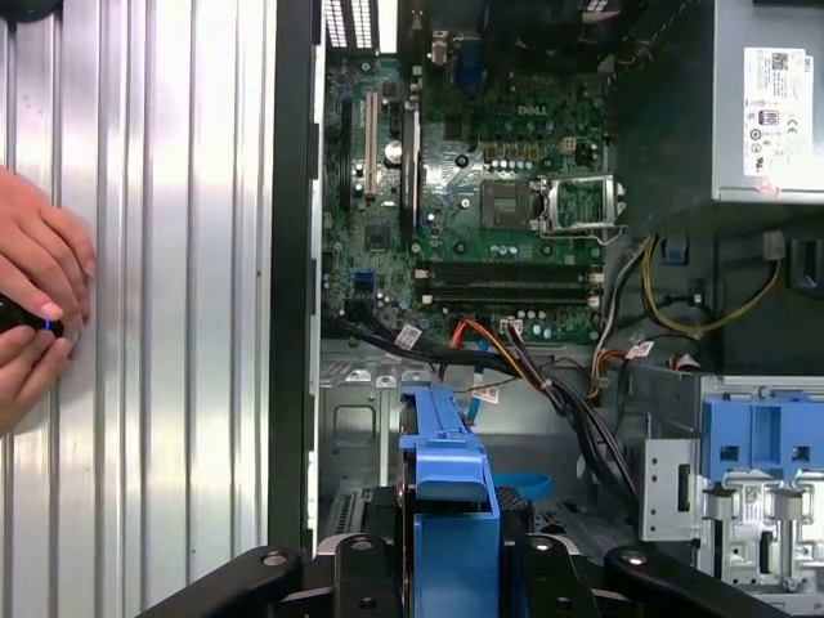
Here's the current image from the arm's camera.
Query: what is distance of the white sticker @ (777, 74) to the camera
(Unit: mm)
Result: Looks like 306 mm.
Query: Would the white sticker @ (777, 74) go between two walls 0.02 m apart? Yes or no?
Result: no
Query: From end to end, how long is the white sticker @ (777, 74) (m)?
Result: 0.074 m end to end.
